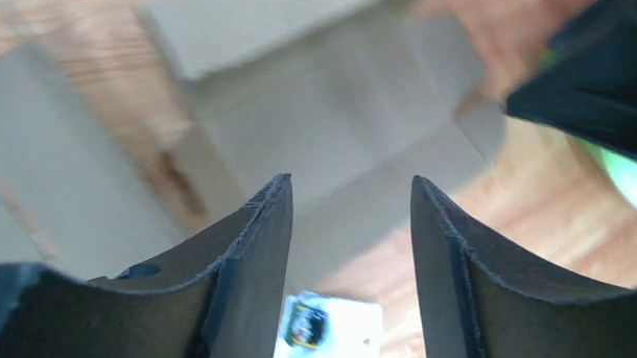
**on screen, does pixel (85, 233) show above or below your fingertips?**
Pixel (85, 233) appears below the fingertips in the photo.

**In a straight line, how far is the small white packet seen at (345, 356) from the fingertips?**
I estimate 8.4 inches.

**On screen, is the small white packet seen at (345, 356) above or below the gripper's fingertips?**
The small white packet seen at (345, 356) appears below the gripper's fingertips in the photo.

